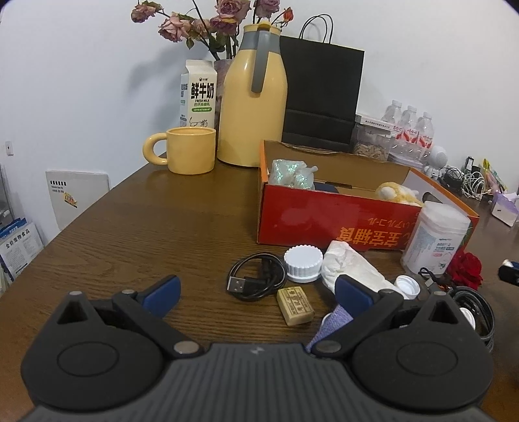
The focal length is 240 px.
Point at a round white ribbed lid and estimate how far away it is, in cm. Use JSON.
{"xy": [303, 263], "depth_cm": 21.8}
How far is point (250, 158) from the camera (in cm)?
48.2
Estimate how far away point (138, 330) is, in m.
0.068
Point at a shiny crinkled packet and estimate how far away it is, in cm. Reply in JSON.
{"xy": [292, 173], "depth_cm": 28.5}
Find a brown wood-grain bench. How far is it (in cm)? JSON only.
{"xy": [155, 227], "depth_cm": 27.2}
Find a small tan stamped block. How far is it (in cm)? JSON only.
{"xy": [295, 306], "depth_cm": 17.7}
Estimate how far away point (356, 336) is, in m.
0.064
